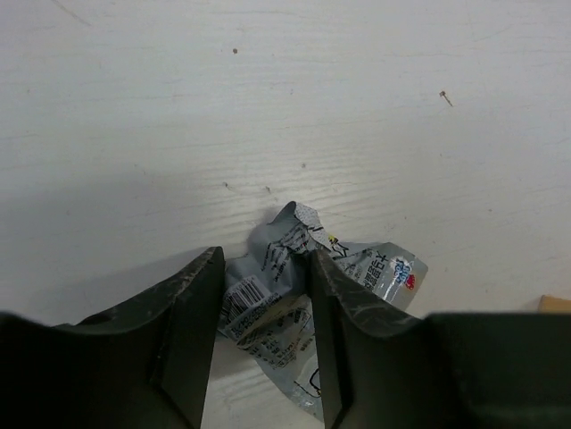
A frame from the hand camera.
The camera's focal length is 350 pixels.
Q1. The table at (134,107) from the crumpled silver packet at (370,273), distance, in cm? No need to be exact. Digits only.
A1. 12

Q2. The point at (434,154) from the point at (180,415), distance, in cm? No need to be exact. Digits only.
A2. 16

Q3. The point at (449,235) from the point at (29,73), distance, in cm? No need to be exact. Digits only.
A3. 20

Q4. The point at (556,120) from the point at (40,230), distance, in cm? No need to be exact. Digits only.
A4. 27

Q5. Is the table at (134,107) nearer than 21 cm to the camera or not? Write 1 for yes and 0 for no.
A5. 1

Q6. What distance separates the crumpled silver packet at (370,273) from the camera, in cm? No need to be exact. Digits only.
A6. 15

